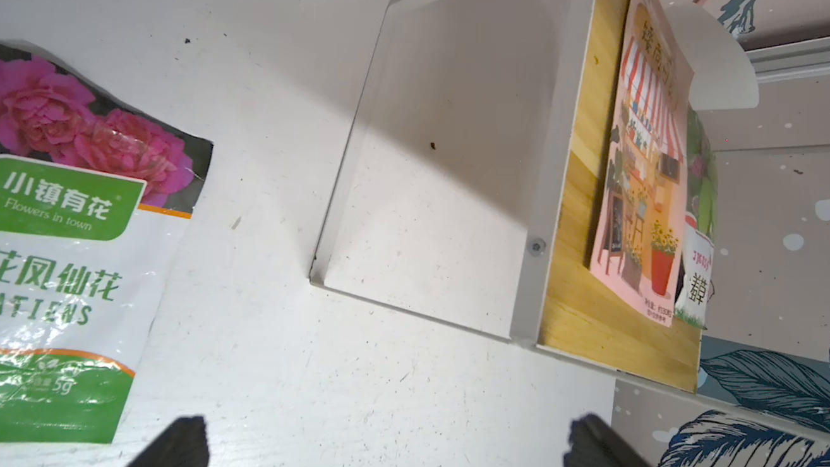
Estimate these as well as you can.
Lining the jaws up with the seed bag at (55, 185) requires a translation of 145 millimetres left and 6 millimetres up.
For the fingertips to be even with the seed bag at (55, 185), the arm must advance 106 millimetres.
